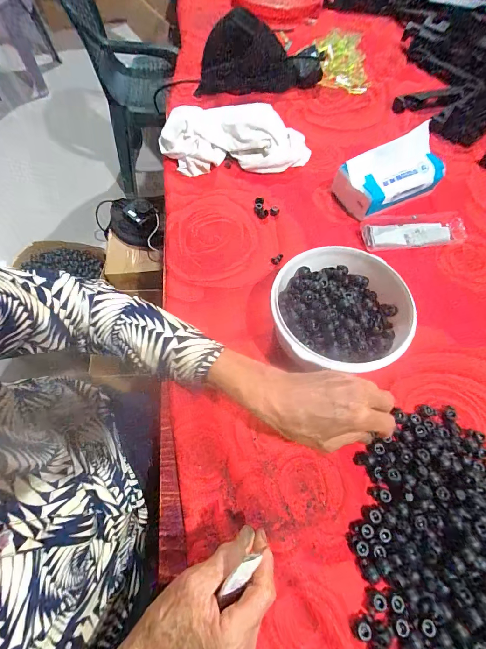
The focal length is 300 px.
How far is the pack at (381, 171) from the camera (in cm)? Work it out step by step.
Edge pixels: (337, 201), (432, 153)
Actual span ≈ 17.4 cm
Span in the image = sqrt((432 - 337)^2 + (201 - 153)^2) = 106 px
Depth = focal length * actual span / span in the image = 300 * 17.4 / 106 = 49.2 cm
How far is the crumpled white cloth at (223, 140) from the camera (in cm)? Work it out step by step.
Edge pixels: (158, 142), (304, 137)
Actual span ≈ 26.2 cm
Span in the image = sqrt((304 - 158)^2 + (142 - 137)^2) = 146 px
Depth = focal length * actual span / span in the image = 300 * 26.2 / 146 = 53.8 cm
